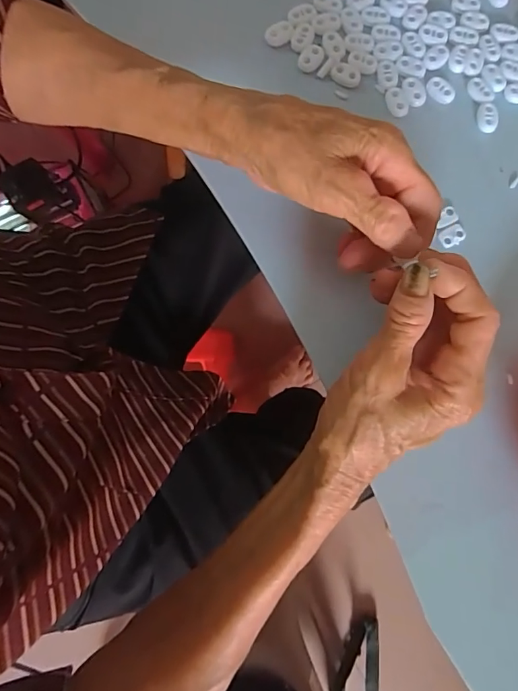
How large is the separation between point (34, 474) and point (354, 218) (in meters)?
0.253

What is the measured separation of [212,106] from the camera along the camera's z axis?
0.717ft

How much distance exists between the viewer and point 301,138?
203 millimetres

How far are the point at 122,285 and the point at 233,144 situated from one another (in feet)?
0.894

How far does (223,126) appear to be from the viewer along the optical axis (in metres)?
0.217

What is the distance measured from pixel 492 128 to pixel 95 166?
932 mm

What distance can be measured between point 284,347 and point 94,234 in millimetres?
563

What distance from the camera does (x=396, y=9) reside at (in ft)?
0.986

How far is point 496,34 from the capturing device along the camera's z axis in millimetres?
290

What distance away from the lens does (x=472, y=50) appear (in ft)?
0.951

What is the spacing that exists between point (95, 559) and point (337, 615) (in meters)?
0.697

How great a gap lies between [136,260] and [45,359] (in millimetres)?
159

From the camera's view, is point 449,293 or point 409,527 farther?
point 409,527

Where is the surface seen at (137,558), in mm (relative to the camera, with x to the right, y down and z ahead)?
(-96, 176, 436)

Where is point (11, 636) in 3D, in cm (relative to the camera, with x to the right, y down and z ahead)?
(-16.7, 19.8, 37.9)

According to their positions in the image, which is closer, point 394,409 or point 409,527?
point 394,409

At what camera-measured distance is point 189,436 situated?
452mm

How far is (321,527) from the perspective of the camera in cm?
23.8

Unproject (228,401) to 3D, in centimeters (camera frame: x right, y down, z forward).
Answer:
(-2.4, 5.2, 50.5)

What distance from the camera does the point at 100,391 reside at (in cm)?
35.4
